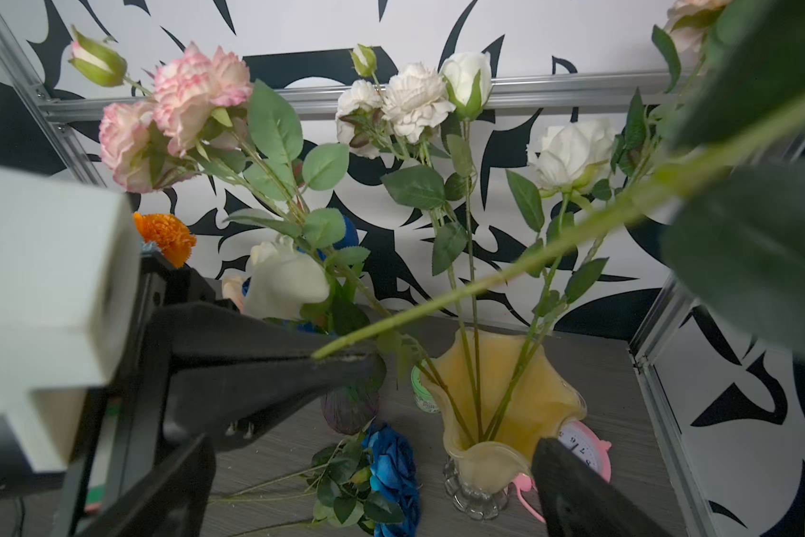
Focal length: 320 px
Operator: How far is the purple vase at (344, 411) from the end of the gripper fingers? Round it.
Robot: 41 cm
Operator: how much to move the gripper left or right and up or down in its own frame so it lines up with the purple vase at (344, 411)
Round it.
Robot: left by 6 cm; down by 30 cm
